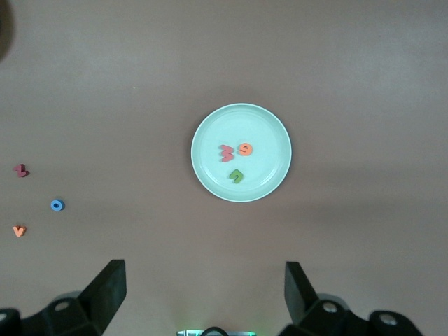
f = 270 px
(1) To have my jaws aim straight at the blue plate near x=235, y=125, which way in my camera view: up or down?
a. down
b. up
Solution: b
(2) Sideways, where's the blue plate compared to the fingertips?
a. 3.4 centimetres left
b. 3.4 centimetres right
Solution: b
(3) If the end effector travels 58 centimetres straight along where it's pointed, does it stop short of the blue plate?
a. No
b. Yes
Solution: a
